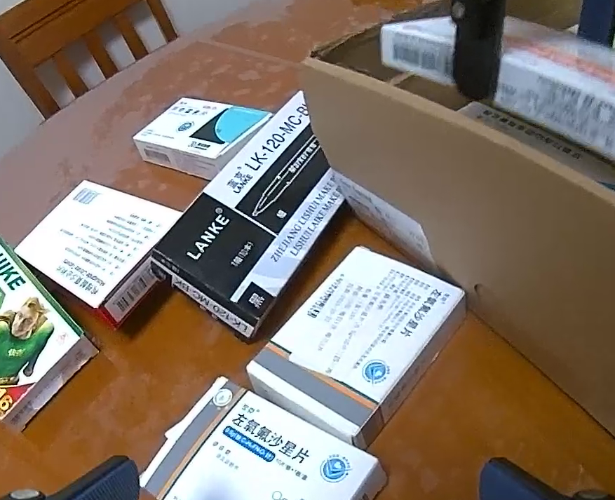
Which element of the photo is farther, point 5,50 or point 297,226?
point 5,50

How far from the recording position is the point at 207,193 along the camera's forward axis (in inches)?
9.93

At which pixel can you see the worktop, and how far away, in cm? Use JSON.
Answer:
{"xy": [149, 392], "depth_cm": 23.6}

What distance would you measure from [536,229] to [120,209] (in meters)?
0.230

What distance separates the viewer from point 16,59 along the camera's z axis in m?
0.866

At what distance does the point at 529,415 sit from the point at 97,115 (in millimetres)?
503

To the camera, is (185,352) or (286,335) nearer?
(286,335)

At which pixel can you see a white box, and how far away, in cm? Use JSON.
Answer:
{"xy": [271, 485], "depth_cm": 16.9}

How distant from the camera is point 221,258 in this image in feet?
0.771

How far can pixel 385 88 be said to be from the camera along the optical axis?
173 millimetres

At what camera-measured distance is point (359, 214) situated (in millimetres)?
261

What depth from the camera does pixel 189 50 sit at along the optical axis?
572 mm

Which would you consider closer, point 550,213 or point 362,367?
point 550,213

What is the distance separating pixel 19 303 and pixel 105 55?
879 millimetres

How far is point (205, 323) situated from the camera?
0.255 meters

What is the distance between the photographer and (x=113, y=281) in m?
0.250

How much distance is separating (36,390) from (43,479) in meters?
0.046

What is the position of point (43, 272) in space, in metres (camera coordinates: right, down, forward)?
(-0.151, 0.008, 0.275)

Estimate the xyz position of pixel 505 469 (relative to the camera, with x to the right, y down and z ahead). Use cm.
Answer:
(4.7, 5.0, 10.9)
